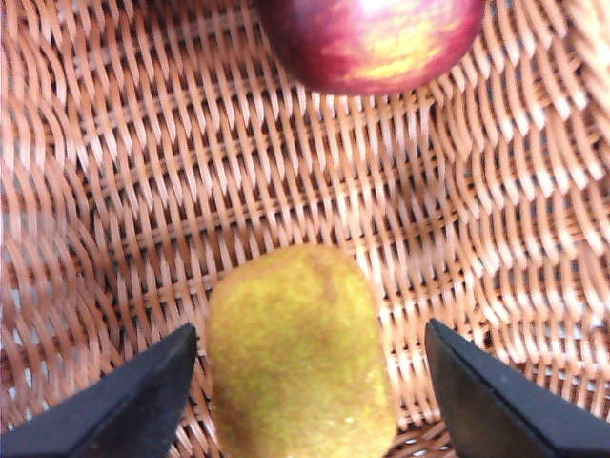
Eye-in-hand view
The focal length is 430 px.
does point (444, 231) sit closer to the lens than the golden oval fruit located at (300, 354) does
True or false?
false
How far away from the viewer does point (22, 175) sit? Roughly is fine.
13 cm
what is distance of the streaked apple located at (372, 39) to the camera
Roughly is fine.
12 cm
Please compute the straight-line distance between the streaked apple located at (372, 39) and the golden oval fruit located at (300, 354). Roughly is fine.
8 cm
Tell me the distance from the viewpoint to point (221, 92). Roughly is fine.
16 cm
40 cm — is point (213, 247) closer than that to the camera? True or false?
true
